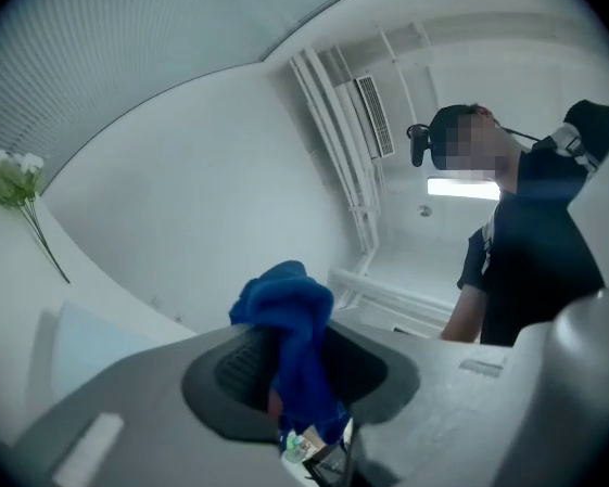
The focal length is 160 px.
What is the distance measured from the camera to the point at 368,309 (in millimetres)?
2347

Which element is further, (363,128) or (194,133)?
(363,128)

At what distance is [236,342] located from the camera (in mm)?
77

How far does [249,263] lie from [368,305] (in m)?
1.92

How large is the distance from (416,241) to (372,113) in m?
2.24

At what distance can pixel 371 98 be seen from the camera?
1214 mm

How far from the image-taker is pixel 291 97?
5.091 feet

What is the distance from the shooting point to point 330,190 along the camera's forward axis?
2.37 metres

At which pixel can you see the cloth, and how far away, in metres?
[290,338], 0.102 metres

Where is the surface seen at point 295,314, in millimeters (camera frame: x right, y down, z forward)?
(-6, 48, 106)

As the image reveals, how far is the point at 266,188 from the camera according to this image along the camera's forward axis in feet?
5.20

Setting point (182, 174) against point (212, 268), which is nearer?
point (182, 174)

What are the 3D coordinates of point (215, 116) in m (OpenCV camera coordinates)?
(-0.748, -1.081, 1.053)

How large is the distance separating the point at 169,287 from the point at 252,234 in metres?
0.89

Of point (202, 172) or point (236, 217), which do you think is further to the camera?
point (236, 217)

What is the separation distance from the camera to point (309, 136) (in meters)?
1.89

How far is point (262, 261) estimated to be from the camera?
1706 mm

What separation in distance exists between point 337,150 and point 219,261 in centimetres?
179.0
